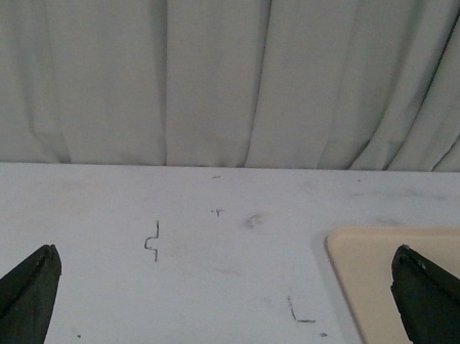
The plate at <365, 269> lies to the gripper's right.
